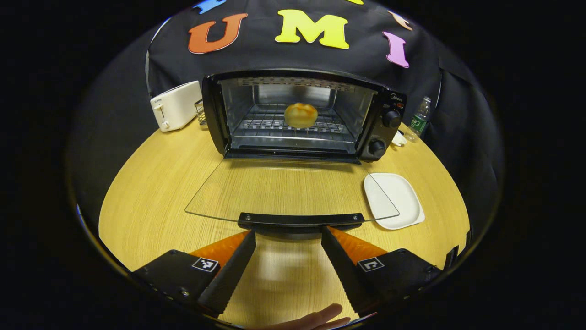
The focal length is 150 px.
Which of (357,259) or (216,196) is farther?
(216,196)

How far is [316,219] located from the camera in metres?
0.151

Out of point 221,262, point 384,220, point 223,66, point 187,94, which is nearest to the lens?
point 221,262

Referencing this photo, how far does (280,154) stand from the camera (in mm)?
259

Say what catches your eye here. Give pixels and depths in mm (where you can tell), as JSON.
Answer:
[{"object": "white plate", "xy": [397, 200], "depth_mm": 209}, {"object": "round wooden table", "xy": [151, 183]}, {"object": "black electric oven", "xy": [380, 119], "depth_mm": 186}, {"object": "white toaster", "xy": [176, 105], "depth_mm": 304}, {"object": "water bottle", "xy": [419, 120]}]

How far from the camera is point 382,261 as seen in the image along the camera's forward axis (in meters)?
0.060

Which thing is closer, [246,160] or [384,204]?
[384,204]

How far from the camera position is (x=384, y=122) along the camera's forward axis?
18.4 cm

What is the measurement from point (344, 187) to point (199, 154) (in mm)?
311

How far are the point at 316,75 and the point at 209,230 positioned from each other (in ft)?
0.940

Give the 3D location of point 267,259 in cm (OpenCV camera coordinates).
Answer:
(-3.0, 12.9, 15.0)

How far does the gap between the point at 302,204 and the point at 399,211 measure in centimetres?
17.6

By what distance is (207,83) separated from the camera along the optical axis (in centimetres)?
15.4

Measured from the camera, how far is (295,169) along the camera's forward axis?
26.4 centimetres

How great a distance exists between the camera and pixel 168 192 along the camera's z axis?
0.206m

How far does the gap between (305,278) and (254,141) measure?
0.868ft

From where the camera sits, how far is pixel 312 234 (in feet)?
0.490

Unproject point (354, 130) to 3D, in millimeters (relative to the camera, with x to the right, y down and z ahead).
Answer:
(115, -79, 243)
